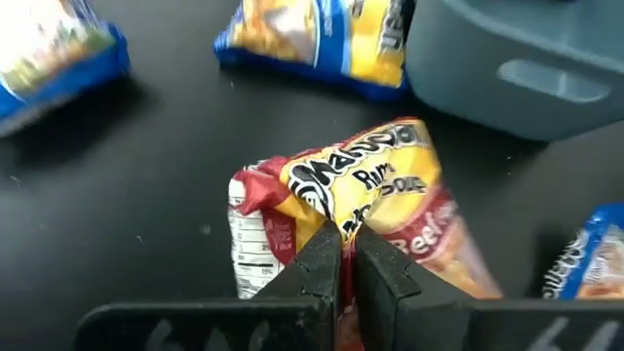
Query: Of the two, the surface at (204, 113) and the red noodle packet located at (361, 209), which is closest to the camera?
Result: The red noodle packet located at (361, 209) is closest.
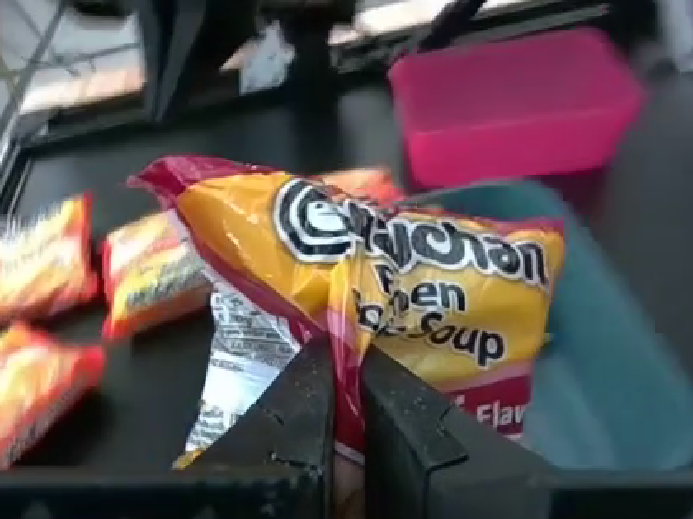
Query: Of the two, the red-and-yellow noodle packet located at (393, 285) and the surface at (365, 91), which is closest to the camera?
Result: The red-and-yellow noodle packet located at (393, 285) is closest.
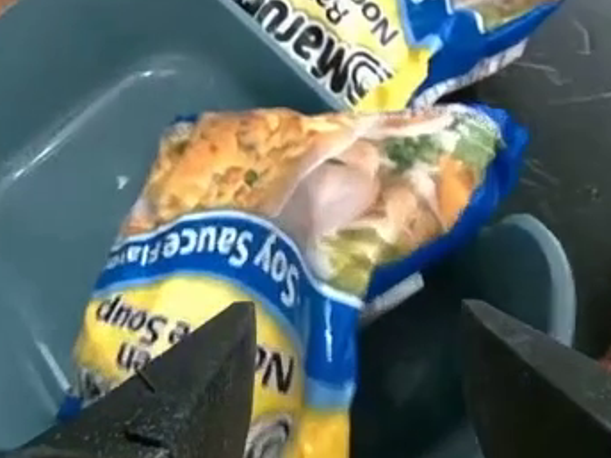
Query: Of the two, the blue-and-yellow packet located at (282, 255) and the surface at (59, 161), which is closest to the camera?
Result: The blue-and-yellow packet located at (282, 255) is closest.
